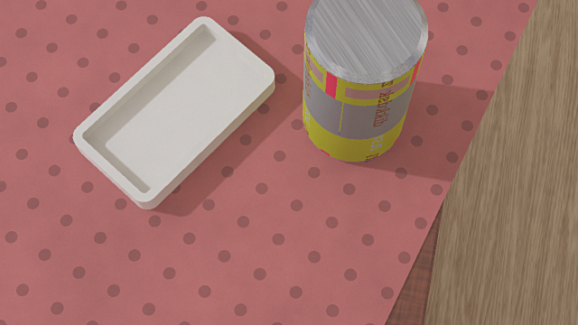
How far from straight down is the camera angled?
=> 21 deg.
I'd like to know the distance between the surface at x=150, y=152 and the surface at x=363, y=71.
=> 17.3 cm.
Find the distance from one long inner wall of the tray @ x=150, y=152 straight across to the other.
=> 5.9 cm.
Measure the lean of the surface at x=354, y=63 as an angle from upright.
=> 90 deg.
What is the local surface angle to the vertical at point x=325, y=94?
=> 0 deg.
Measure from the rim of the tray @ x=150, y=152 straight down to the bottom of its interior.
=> 1.0 cm.
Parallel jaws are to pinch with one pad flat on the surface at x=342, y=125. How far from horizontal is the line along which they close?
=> 0 deg.
